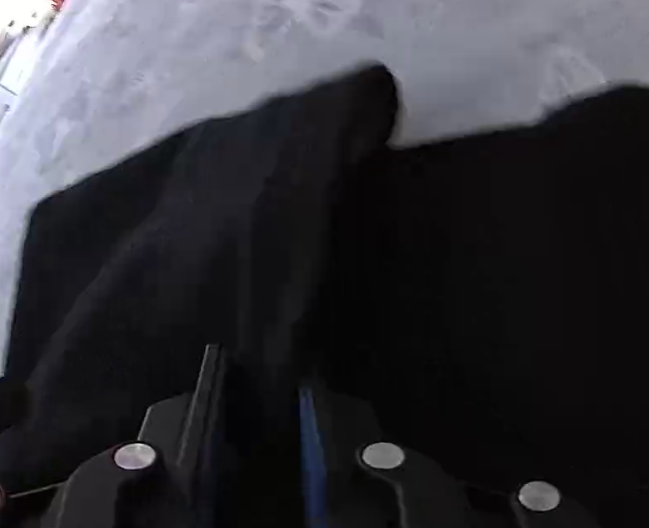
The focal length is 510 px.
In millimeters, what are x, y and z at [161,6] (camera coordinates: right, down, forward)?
(-171, -276, 481)

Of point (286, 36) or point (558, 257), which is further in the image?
point (286, 36)

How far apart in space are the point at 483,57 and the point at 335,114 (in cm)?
8.5

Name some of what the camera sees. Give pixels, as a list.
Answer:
- pants (199, 217)

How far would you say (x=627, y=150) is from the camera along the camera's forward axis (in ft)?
0.43

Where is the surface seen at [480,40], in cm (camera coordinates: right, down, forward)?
(7.3, -9.9, 21.0)

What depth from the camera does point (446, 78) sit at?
0.700 feet

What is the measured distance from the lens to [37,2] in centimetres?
164.4

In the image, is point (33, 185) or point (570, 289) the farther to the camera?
point (33, 185)

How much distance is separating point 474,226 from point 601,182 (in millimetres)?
46

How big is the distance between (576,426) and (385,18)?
22.1cm

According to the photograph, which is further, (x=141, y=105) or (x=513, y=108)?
(x=141, y=105)

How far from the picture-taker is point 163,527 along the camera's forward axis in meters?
0.06

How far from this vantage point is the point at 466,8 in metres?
0.22

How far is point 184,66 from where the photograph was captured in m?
0.38

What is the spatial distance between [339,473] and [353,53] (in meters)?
0.23

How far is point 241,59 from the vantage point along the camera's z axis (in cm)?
32.5

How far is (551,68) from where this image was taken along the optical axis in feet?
0.60
